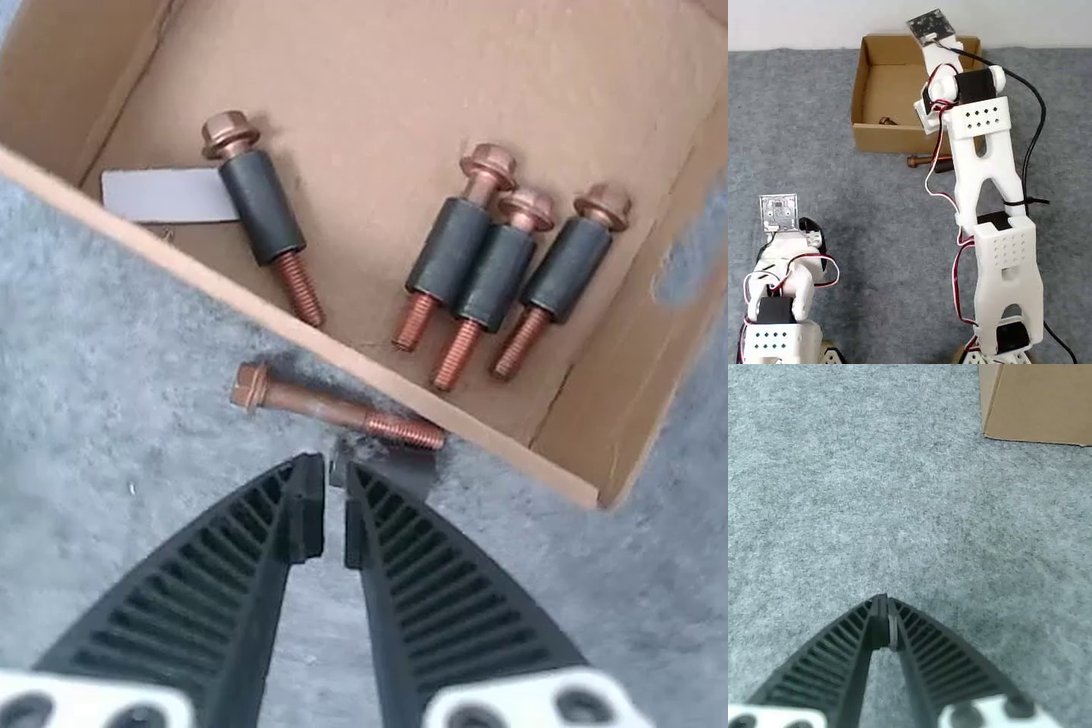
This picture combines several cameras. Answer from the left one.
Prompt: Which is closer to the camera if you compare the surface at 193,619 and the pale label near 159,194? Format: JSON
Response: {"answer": "surface at 193,619"}

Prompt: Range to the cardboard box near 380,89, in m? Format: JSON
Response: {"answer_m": 0.242}

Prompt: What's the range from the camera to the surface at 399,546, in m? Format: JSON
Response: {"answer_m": 0.112}

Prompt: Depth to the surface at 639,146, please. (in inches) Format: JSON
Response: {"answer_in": 9.8}

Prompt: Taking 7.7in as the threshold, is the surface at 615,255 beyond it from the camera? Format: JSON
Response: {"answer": true}

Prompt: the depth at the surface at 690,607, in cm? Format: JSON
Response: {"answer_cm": 25.1}

